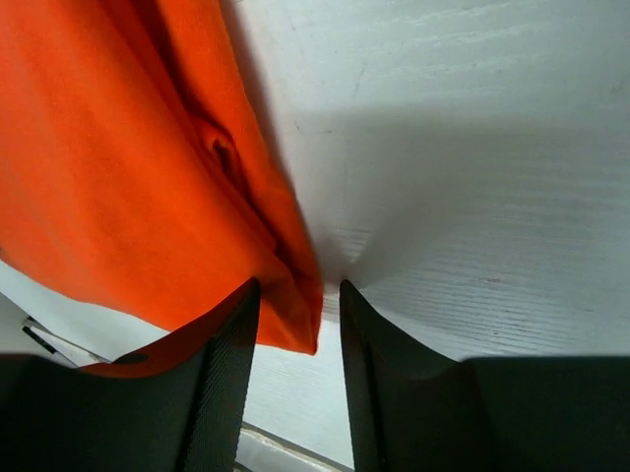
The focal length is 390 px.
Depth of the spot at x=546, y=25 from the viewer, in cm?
About 6.5 centimeters
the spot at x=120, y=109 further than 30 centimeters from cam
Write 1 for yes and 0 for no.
0
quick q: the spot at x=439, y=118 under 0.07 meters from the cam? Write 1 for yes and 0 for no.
0
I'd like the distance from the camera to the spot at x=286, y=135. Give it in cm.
About 10.7 centimeters
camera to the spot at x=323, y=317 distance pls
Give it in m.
About 0.173 meters
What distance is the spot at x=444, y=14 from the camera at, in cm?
About 7.0 centimeters
